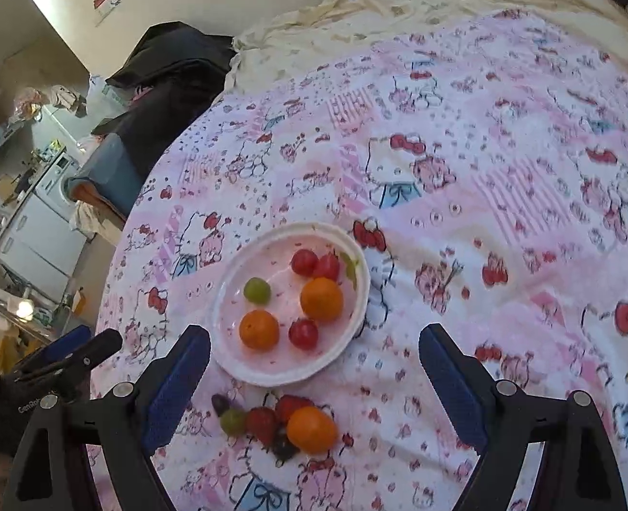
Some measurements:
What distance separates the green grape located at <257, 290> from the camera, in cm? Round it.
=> 34 cm or so.
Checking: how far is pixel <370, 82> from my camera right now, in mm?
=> Maybe 503 mm.
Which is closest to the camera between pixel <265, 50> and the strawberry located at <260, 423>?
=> Going with the strawberry located at <260, 423>.
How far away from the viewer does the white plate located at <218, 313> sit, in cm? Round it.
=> Looks like 35 cm.
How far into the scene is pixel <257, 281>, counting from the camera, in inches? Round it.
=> It's 14 in away.
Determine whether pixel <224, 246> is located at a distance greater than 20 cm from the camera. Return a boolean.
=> true
